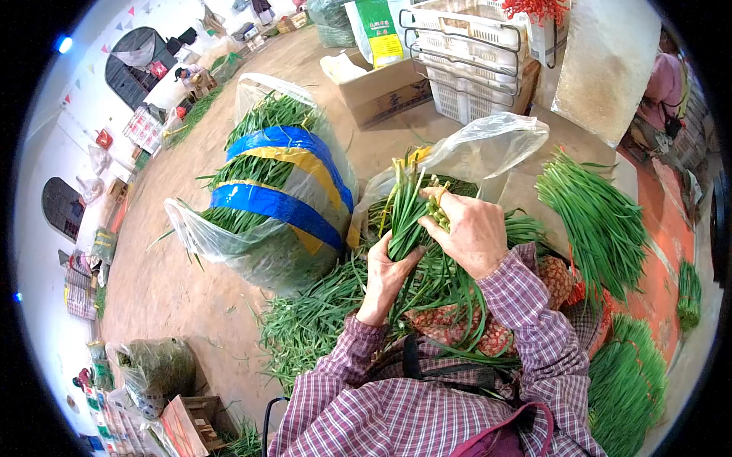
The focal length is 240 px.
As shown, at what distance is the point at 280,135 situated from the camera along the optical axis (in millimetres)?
504

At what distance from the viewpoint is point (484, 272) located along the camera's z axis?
23.3 cm

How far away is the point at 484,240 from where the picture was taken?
233 mm

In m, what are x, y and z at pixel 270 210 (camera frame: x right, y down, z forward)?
(-0.221, -0.042, 0.476)

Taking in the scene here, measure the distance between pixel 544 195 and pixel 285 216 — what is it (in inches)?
22.73

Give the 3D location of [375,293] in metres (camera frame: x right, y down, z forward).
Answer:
(0.005, 0.091, 0.331)

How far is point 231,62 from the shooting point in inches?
107.21

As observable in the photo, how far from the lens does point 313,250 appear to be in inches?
24.93

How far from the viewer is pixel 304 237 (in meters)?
0.56

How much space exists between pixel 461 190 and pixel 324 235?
0.57 metres

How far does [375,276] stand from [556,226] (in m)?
0.41

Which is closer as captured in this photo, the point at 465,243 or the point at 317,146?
the point at 465,243

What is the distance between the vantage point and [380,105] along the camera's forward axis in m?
1.10

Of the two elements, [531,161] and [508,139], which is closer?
[531,161]

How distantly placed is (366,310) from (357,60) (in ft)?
4.11

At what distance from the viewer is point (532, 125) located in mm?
339

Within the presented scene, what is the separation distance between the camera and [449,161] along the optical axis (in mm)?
805

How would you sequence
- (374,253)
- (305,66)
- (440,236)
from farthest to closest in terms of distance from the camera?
(305,66), (374,253), (440,236)

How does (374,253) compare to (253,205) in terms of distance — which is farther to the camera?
(253,205)

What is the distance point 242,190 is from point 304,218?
168mm

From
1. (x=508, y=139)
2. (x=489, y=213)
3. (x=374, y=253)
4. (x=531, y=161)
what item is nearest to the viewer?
(x=489, y=213)

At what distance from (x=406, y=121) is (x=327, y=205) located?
76.2 cm

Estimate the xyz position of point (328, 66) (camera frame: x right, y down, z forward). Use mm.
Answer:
(-211, -792, 921)
